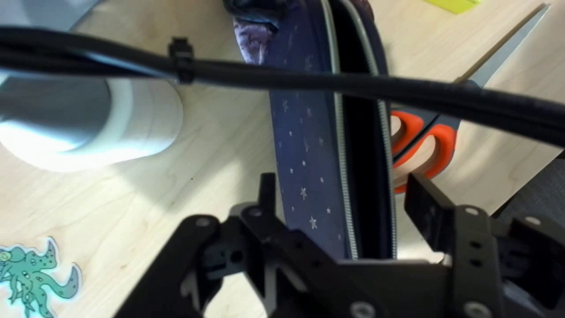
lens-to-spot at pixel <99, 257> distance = 26.6 centimetres.
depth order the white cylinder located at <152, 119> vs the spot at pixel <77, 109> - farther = The white cylinder located at <152, 119>.
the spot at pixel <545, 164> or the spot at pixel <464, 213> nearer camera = The spot at pixel <464, 213>.
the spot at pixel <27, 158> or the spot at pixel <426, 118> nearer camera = The spot at pixel <27, 158>.
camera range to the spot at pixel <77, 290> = 26.6 centimetres.
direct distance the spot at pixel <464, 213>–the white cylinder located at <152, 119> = 16.6 centimetres.
